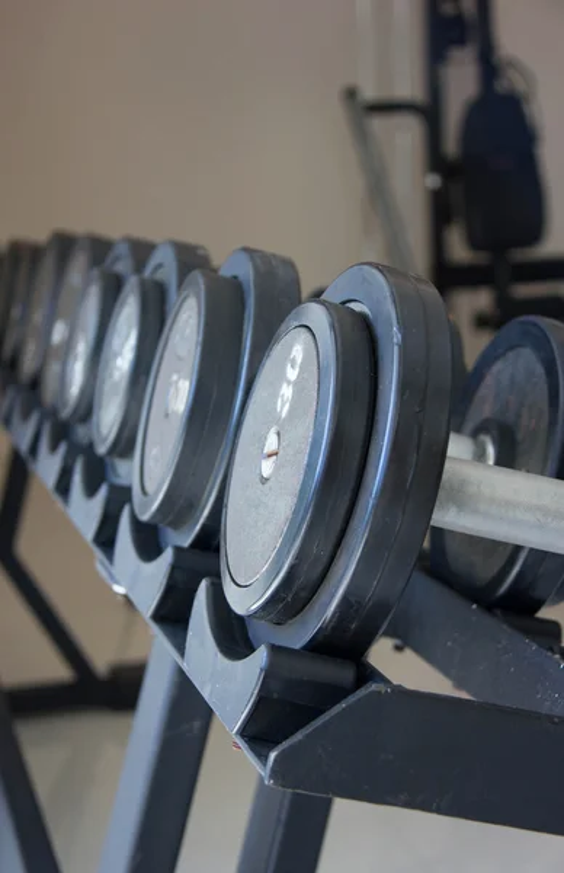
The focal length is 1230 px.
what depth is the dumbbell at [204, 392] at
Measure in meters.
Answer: Approx. 0.786 metres
